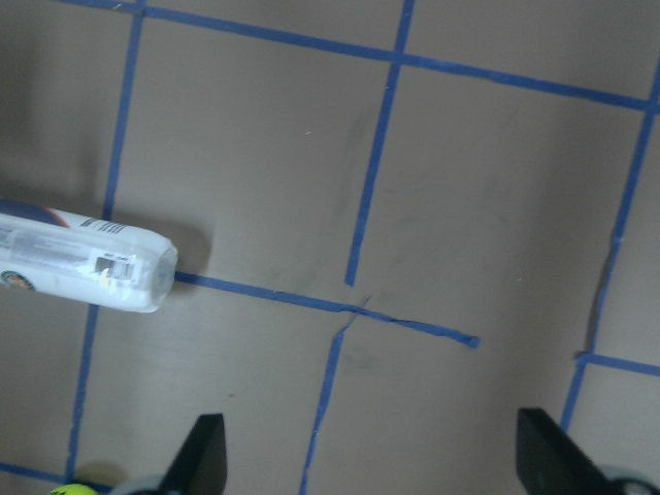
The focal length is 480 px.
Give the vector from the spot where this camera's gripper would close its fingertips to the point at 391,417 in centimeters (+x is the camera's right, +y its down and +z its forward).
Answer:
(4.8, 11.3, 32.4)

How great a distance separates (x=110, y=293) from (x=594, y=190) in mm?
445

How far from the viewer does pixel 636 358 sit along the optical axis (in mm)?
467

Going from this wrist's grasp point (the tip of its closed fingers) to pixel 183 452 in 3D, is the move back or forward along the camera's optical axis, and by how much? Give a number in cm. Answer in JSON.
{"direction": "back", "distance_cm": 3.8}

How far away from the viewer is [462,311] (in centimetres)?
46.8

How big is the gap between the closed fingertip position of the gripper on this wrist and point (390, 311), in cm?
31.4

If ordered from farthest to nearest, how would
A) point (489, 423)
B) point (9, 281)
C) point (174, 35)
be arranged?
point (489, 423), point (174, 35), point (9, 281)

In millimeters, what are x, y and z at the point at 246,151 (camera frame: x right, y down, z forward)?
(-81, -92, 456)

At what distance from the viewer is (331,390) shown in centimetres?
48.3

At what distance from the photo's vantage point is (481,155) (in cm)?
44.9

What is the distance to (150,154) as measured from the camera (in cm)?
46.0

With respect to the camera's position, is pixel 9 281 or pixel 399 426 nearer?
pixel 9 281

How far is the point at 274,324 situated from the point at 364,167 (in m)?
0.177

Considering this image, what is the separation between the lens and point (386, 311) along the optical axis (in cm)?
47.1

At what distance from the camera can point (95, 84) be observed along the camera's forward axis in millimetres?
452

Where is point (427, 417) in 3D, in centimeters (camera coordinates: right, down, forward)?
(9.6, 17.1, 48.2)

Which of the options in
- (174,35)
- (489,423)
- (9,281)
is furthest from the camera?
(489,423)

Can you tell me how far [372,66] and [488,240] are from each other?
7.73 inches

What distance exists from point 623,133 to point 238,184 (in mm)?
362

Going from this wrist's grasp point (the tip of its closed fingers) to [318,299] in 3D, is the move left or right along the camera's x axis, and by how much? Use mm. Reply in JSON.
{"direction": "left", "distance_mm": 26}

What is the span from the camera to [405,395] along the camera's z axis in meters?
0.480

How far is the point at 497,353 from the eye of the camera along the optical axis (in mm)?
472

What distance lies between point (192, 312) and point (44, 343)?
158 mm

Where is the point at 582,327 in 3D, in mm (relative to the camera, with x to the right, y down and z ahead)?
(243, 78, 465)

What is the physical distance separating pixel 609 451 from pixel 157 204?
1.682 ft

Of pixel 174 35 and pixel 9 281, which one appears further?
pixel 174 35
